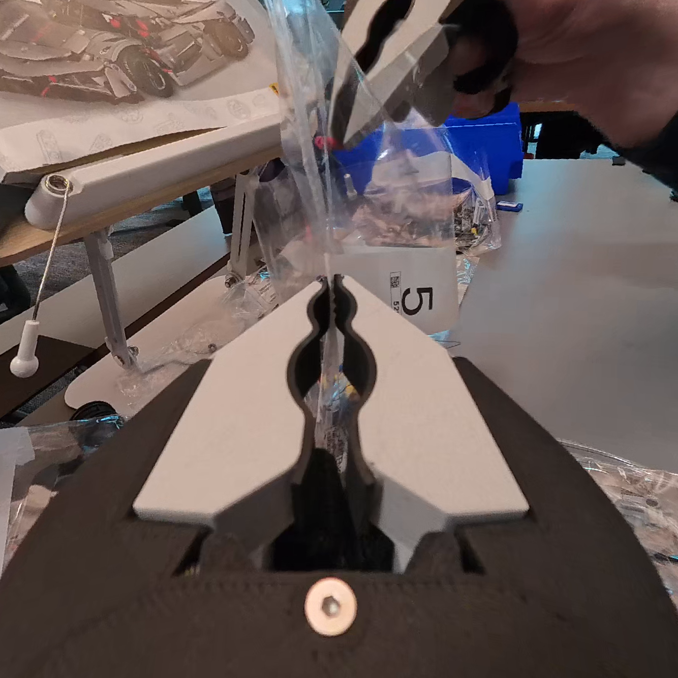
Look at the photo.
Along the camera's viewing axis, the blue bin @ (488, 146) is 0.58 m out.
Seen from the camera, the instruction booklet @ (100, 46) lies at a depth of 0.24 m.
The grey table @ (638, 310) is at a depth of 0.36 m.
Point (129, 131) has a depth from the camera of 0.23 m.
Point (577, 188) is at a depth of 0.62 m.
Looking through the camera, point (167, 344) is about 0.38 m away.
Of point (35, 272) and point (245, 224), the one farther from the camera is point (35, 272).
